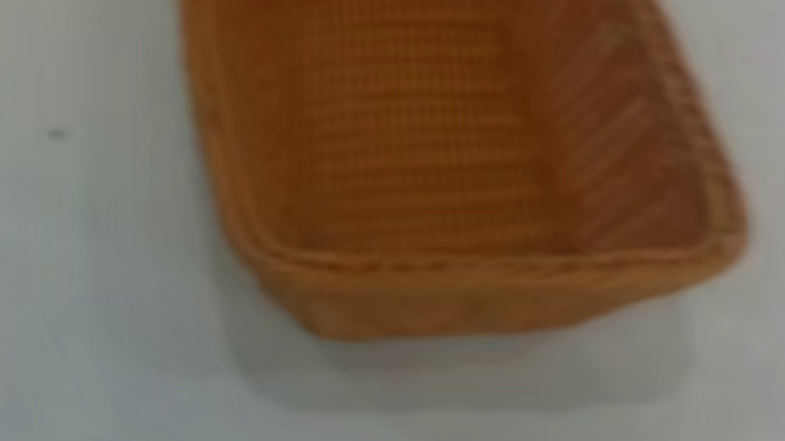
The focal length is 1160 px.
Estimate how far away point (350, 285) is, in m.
0.400
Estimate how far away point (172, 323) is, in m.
0.500
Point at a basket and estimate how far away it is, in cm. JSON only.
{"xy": [451, 75], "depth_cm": 57.6}
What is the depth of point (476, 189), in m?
0.537
